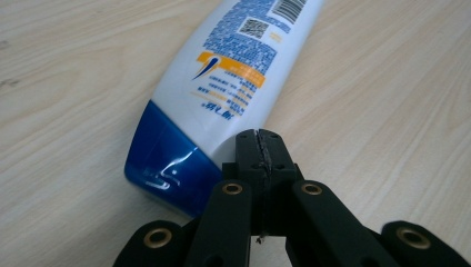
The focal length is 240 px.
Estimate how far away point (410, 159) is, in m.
0.159
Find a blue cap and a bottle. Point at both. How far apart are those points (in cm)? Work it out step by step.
Blue cap: at (169, 168), depth ≈ 11.0 cm
Bottle: at (213, 99), depth ≈ 12.0 cm
Difference across the image ≈ 3.8 cm
Depth difference = 12.0 - 11.0 = 1.0 cm
Distance = √(difference across the image² + depth difference²) = √(3.8² + 1.0²) = 3.9 cm
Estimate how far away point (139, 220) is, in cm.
11.6
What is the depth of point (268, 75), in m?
0.130
